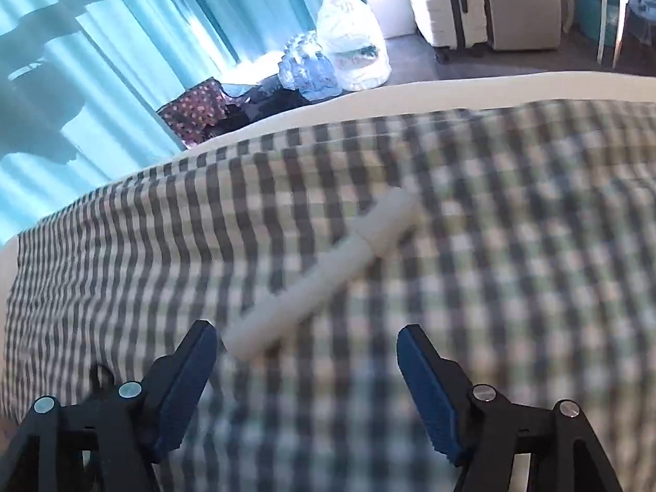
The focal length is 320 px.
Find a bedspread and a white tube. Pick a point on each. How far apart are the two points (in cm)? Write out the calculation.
Bedspread: pixel (542, 258), depth ≈ 12.8 cm
White tube: pixel (324, 281), depth ≈ 16.8 cm
Difference across the image ≈ 10.9 cm
Depth difference = 16.8 − 12.8 = 4.0 cm
Total distance = √(difference across the image² + depth difference²) = √(10.9² + 4.0²) = 11.6 cm
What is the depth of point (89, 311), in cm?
23.0
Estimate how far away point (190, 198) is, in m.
0.21
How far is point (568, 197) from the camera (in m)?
0.12
